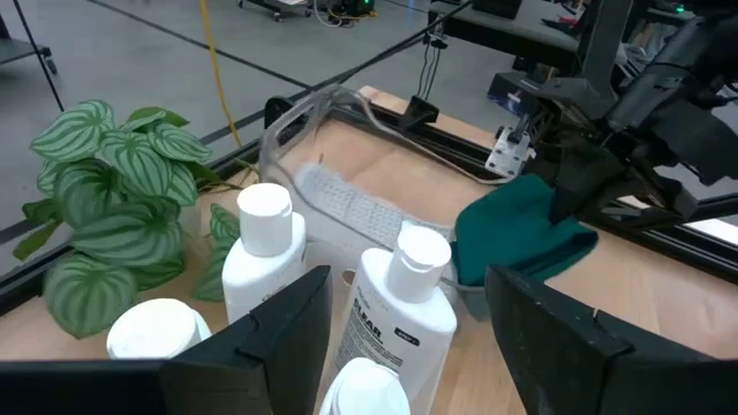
Taken left-right from the claw, the bottle caps located at (421,249) is located 1.3cm right.
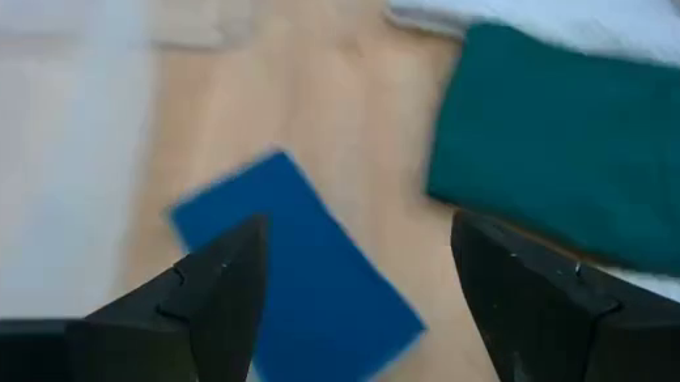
Taken left-right from the claw, the blue sponge located at (294,264) is located 2.1cm left.
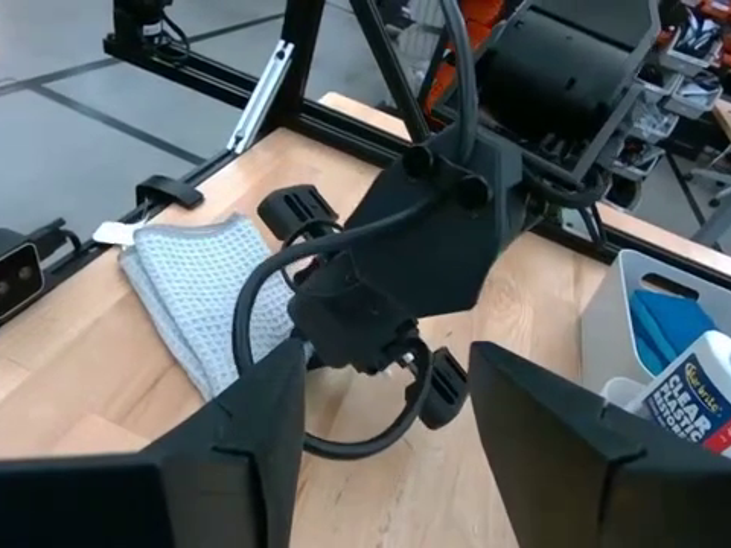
Taken left-right from the claw, the cloth located at (195,282) is located 12.7cm left.
